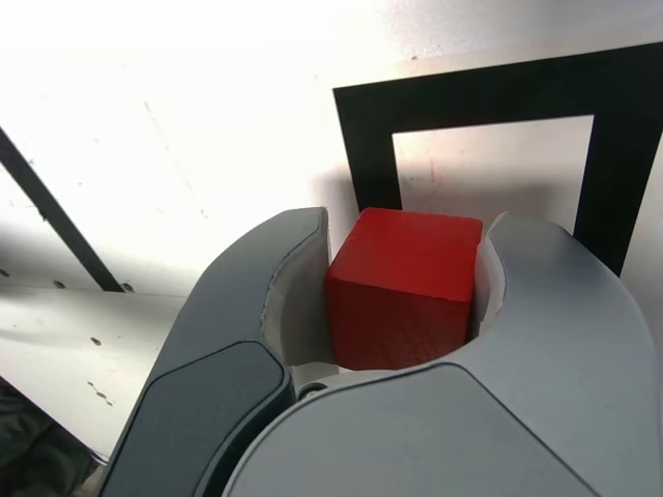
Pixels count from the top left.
Not the pixel distance, the real one: how far is the spot at (148, 307) from the spot at (185, 241)? Tell me briefly.
Answer: It comes to 8.2 centimetres.
Is the spot at (231, 201) or is the spot at (518, 38) the farther one from the camera? Tell me briefly.
Answer: The spot at (231, 201), it's more distant.
Pick the farther one: the spot at (148, 307) or the spot at (400, 201). Tell me briefly.
Answer: That's the spot at (148, 307).
Estimate how far from the lens the spot at (435, 287) is. Tell me briefly.
Answer: Roughly 10.3 centimetres.
Need to know the nearer one: the spot at (392, 327) or the spot at (185, 241). Tell me briefly.
Answer: Should be the spot at (392, 327).
What is the Euclidean distance between the spot at (518, 38) and the spot at (231, 201)? Tell me briefly.
Answer: About 12.7 centimetres apart.
